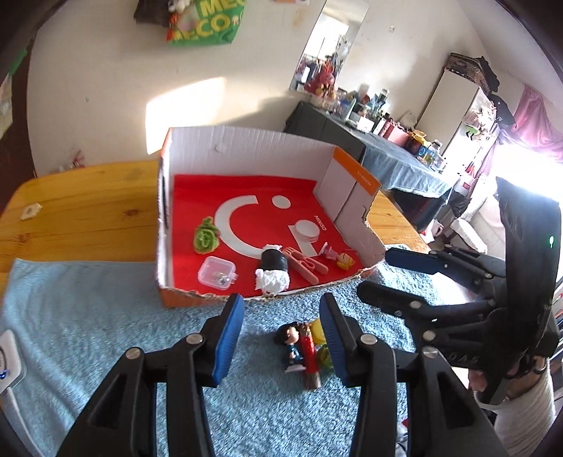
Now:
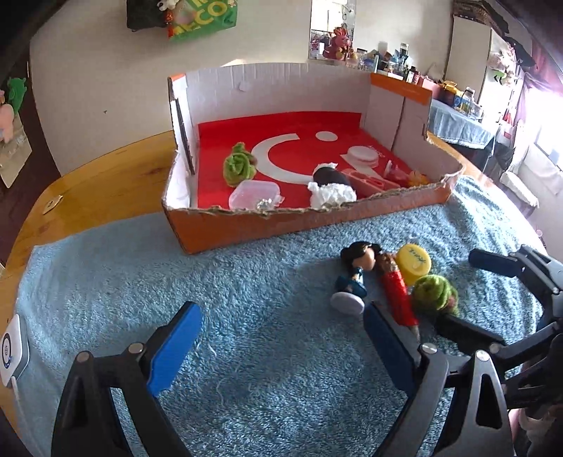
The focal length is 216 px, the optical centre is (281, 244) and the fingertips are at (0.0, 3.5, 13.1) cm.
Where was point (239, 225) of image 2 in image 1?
[207, 302]
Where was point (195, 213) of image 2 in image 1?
[180, 294]
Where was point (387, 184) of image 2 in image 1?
[318, 266]
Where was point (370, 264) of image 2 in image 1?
[295, 340]
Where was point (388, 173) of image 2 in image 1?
[322, 253]
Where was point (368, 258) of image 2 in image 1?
[293, 337]
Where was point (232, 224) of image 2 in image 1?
[202, 301]
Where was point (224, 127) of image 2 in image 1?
[197, 181]
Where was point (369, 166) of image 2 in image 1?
[309, 241]
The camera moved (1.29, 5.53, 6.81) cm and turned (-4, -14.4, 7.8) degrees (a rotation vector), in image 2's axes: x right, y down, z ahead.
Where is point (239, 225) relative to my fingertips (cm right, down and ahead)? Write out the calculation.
Same point in image 1: (207, 302)
Lens distortion: too large to triangulate
Depth ≈ 12.9 cm
Right of the camera = (x - centre x) × depth / focal length = (239 - 281) × 12.9 / 216 = -2.5 cm
Down from the camera = (y - centre y) × depth / focal length = (225 - 244) × 12.9 / 216 = -1.1 cm
Offset = (right, down, depth) - fingertips = (-2.5, -1.1, 12.9) - (0.0, 3.5, 13.1) = (-2.5, -4.6, -0.2) cm
Between the fingers? no
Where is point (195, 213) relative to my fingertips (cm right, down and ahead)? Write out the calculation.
Same point in image 1: (180, 294)
Lens distortion: too large to triangulate
Depth ≈ 11.5 cm
Right of the camera ≈ -4.9 cm
Down from the camera ≈ -1.7 cm
Offset = (right, down, depth) - fingertips = (-4.9, -1.7, 11.5) - (0.0, 3.5, 13.1) = (-4.9, -5.2, -1.6) cm
Between the fingers? no
